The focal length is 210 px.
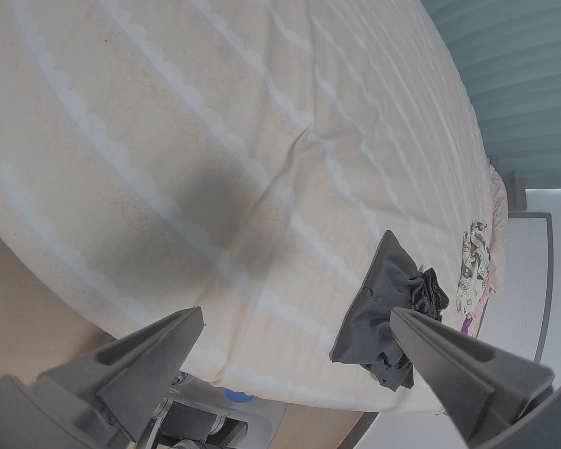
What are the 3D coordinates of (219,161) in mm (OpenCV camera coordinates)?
(-52, -53, 166)

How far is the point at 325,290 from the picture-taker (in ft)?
0.75

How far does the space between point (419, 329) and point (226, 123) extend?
0.19 meters

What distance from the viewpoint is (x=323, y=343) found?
0.753 ft

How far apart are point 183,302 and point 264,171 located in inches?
5.23

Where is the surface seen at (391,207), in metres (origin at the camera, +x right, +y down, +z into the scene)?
(0.170, -0.025, 0.291)

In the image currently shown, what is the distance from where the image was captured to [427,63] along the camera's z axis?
414 millimetres

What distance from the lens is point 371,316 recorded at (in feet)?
0.83

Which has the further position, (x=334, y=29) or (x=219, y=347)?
(x=334, y=29)

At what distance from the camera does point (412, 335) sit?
0.07 m

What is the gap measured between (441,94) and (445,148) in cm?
20.2

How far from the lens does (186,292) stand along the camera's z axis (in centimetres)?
15.7

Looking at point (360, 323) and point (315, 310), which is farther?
point (360, 323)

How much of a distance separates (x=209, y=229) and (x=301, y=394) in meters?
0.24

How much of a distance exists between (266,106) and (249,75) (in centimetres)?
3.6

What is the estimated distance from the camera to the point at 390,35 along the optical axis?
0.31m

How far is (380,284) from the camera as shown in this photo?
258 mm

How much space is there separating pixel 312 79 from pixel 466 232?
27.74 inches

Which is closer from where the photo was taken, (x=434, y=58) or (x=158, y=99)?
(x=158, y=99)

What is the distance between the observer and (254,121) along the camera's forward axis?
179mm

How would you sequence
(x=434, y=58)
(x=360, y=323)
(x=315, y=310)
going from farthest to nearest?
1. (x=434, y=58)
2. (x=360, y=323)
3. (x=315, y=310)

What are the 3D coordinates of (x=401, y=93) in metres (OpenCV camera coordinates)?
(0.232, -0.252, 0.315)

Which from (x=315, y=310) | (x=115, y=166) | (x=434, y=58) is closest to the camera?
(x=115, y=166)
